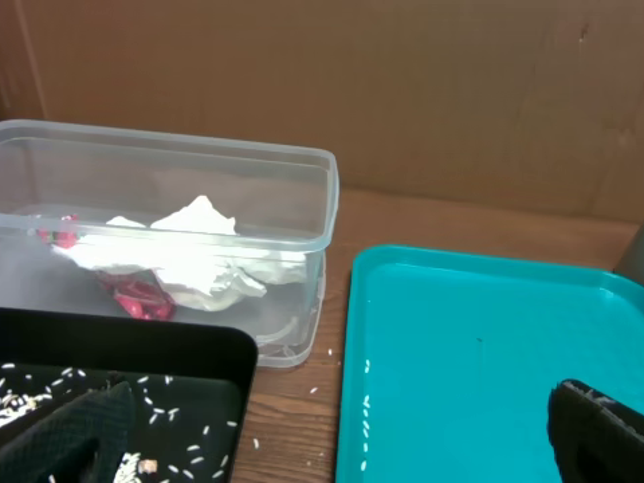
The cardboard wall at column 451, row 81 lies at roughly 534 millimetres from the camera.
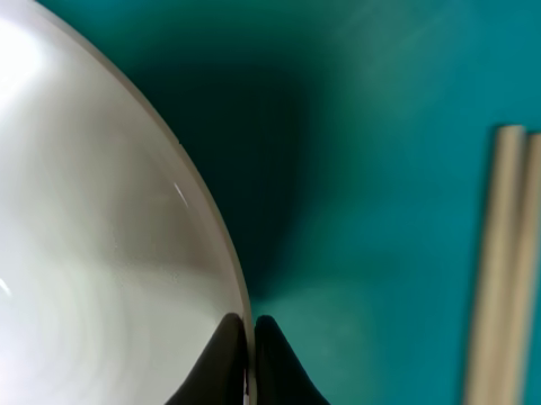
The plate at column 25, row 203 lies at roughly 95 millimetres from the camera.
